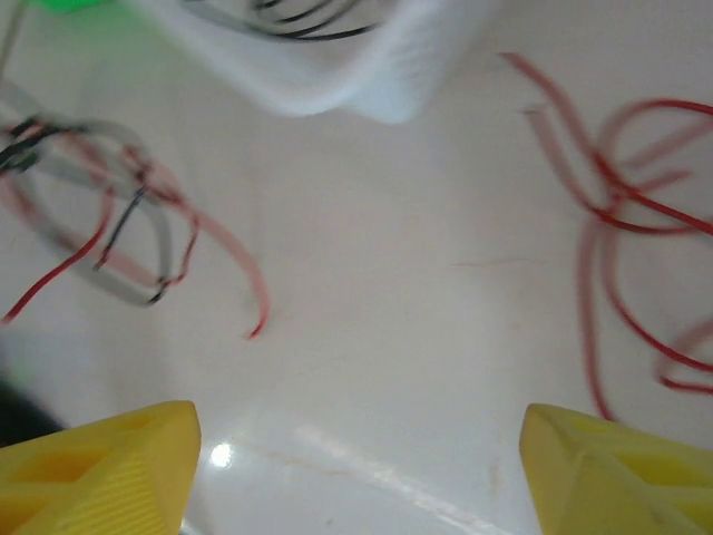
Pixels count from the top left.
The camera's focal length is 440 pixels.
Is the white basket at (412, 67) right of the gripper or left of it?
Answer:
Right
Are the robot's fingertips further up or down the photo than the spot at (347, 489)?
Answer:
Up
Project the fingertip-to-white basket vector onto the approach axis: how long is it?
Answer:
Approximately 6 inches
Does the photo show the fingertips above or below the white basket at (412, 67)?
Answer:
Below
